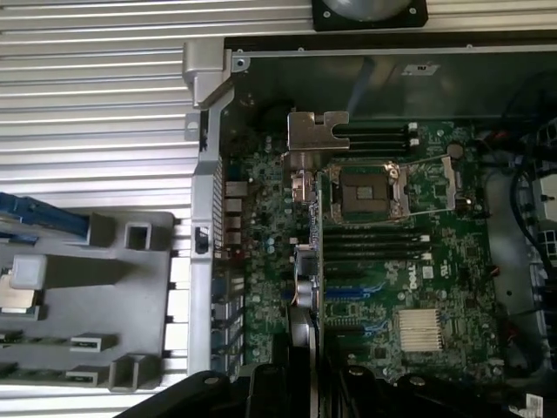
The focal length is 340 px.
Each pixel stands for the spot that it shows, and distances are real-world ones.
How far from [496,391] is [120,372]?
1.317ft

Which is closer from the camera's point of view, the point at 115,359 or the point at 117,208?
the point at 115,359

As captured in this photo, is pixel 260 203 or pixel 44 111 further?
pixel 44 111

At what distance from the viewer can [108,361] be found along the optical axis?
1.279ft

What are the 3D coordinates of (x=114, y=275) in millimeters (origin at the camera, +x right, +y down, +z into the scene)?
(-194, 74, 404)

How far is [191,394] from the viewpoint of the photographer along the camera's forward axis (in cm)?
9.0

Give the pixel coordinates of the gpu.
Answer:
(319, 252)

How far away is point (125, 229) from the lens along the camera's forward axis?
1.252 feet

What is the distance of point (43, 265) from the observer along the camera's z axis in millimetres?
274

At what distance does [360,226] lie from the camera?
0.400m

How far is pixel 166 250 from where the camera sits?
0.414 metres

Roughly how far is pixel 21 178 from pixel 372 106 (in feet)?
1.487

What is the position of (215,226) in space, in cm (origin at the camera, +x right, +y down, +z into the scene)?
(-4.8, 1.1, 26.4)

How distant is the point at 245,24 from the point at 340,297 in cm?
38.5

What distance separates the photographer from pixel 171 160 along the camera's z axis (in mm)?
438

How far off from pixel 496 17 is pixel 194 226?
0.512m

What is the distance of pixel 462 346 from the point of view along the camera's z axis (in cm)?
37.6
